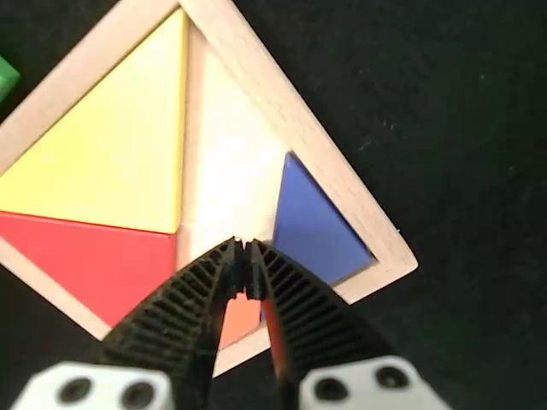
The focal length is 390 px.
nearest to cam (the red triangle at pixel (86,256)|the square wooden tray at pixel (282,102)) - the square wooden tray
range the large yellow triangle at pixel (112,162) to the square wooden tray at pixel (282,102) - 59 mm
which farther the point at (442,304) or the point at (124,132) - the point at (442,304)
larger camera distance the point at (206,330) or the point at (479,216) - the point at (479,216)
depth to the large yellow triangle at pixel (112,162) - 128 mm
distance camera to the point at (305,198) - 135 mm
